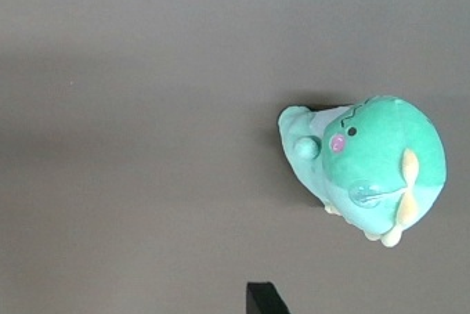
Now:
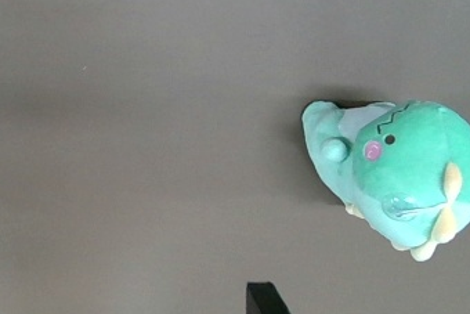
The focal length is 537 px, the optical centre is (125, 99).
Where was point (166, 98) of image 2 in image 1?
[149, 109]
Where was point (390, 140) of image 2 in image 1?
[352, 132]
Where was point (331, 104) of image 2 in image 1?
[304, 108]
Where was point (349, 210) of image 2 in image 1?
[328, 210]
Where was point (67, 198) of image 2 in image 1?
[59, 209]
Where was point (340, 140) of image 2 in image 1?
[311, 138]
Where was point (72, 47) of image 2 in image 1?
[59, 64]
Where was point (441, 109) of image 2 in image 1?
[397, 101]
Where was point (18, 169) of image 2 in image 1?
[12, 182]
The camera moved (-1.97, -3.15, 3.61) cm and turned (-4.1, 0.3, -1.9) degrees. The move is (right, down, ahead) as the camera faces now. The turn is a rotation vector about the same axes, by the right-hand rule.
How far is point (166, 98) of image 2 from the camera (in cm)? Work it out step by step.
In image 1: (149, 109)
Lens distortion: small
Corrected for the turn = (149, 109) rotated by (4.1, -0.3, 1.9) degrees = (147, 71)
Parallax in y = 71 - 98 = -27 px
Pixels from centre = 71 - 99 = -28 px
Depth = (focal length · move down - pixels from centre · move ahead) / parallax = (537 · (-3.15) - (-28) · 3.61) / (-27) = (-1691.55 - (-101.08)) / (-27) = -1590.47 / (-27) = 58.9 cm
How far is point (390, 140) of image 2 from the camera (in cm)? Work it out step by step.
In image 1: (352, 132)
Lens distortion: small
Corrected for the turn = (352, 132) rotated by (4.1, -0.3, 1.9) degrees = (348, 101)
Parallax in x = 348 - 390 = -42 px
Pixels from centre = 348 - 125 = 223 px
Depth = (focal length · move right - pixels from centre · move ahead) / parallax = (537 · (-1.97) - 223 · 3.61) / (-42) = (-1057.89 - 805.03) / (-42) = -1862.92 / (-42) = 44.4 cm
